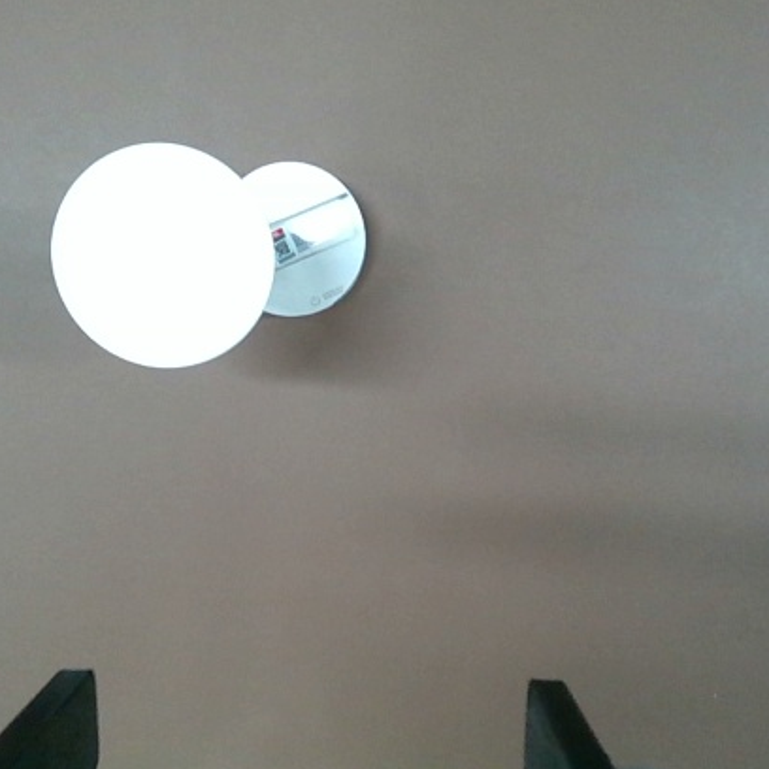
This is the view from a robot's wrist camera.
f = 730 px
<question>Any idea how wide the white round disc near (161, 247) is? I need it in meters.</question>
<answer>0.116</answer>
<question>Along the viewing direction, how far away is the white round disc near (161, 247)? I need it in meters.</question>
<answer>0.387</answer>
